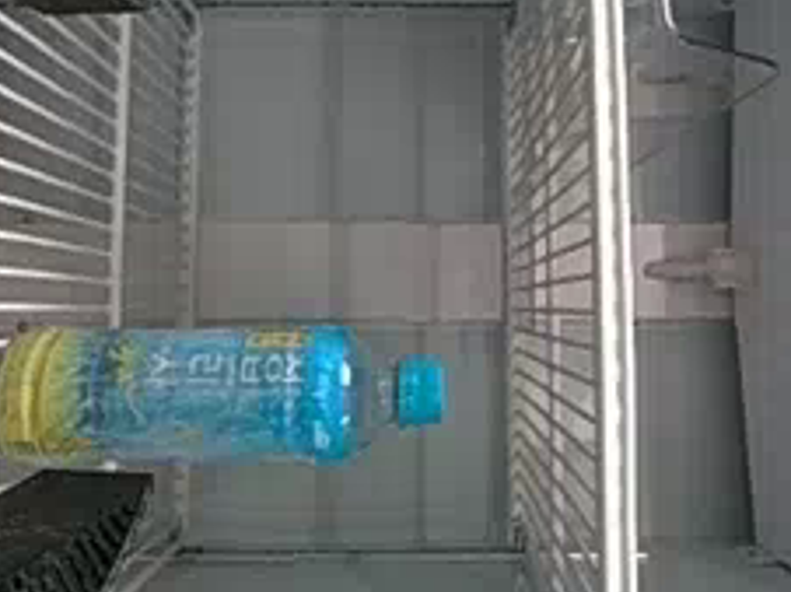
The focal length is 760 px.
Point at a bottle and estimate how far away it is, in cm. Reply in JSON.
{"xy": [106, 394], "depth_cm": 34.6}
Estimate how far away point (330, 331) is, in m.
0.364
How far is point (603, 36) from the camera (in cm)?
32.7
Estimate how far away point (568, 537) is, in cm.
48.1
